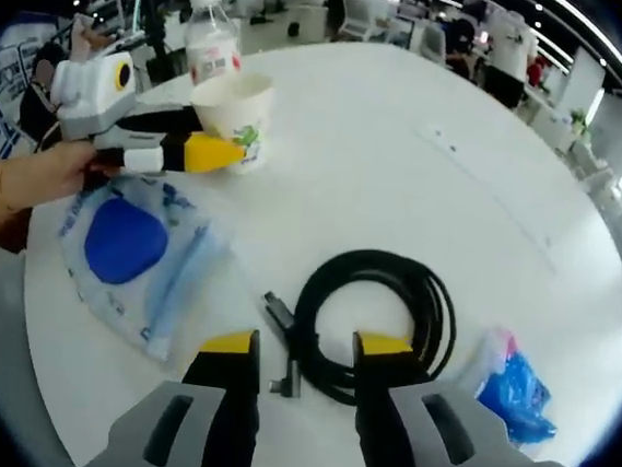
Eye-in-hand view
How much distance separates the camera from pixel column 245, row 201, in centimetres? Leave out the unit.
18.7

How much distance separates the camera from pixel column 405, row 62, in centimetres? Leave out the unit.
49.9

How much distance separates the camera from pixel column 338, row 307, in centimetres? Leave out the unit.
14.6

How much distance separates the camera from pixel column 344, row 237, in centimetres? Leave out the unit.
17.5

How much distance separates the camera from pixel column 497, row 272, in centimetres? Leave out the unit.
16.5

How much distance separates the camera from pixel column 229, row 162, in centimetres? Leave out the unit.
16.5

